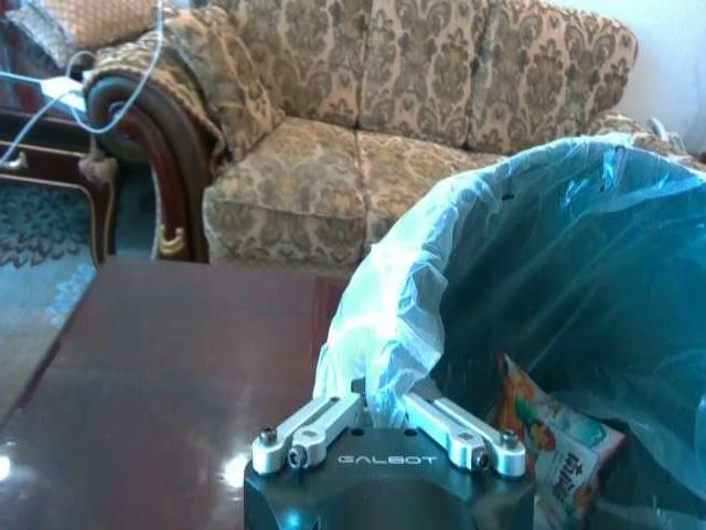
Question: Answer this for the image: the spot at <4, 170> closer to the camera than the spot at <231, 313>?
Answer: No.

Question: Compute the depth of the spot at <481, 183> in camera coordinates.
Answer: Approximately 20.8 centimeters.

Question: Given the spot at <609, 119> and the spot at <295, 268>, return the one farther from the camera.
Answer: The spot at <609, 119>.

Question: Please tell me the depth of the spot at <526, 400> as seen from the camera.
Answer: Approximately 28.0 centimeters.

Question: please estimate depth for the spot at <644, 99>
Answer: Approximately 205.0 centimeters.

